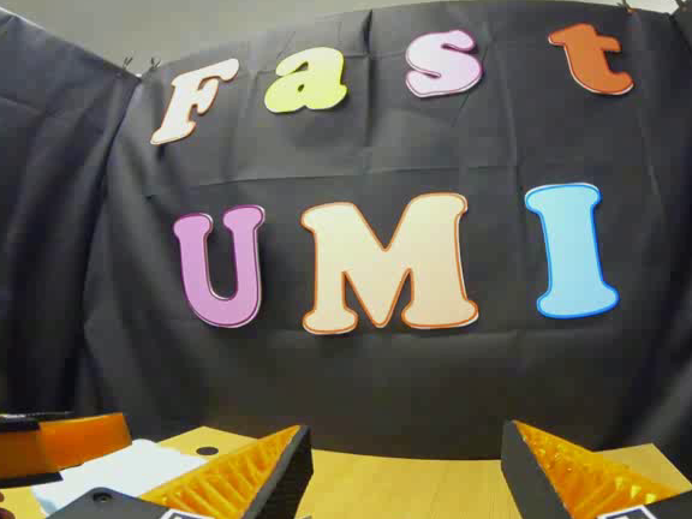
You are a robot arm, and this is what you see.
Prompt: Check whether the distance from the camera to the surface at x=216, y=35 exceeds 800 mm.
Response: Yes

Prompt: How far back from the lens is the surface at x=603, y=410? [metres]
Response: Its depth is about 0.590 m.

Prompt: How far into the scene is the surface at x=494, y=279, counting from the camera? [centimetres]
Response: Approximately 70.9 cm.

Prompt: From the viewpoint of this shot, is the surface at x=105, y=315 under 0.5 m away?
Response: No

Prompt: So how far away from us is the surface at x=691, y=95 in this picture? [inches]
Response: Close to 23.3 in.

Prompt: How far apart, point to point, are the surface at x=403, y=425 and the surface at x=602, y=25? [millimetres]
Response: Somewhere around 1331 mm.

